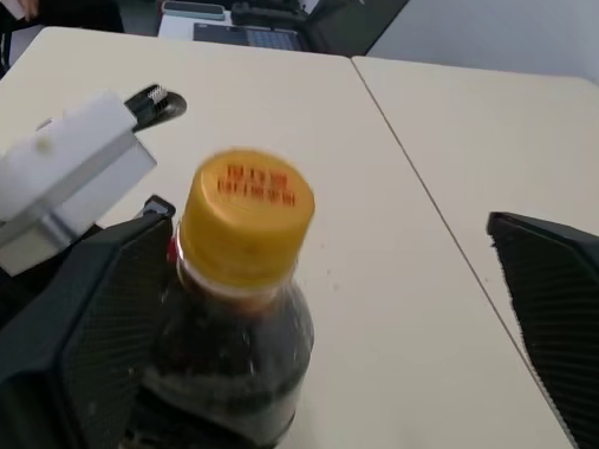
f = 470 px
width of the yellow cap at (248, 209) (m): 0.025
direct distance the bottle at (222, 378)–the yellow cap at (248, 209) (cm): 5.3
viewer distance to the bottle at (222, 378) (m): 0.120
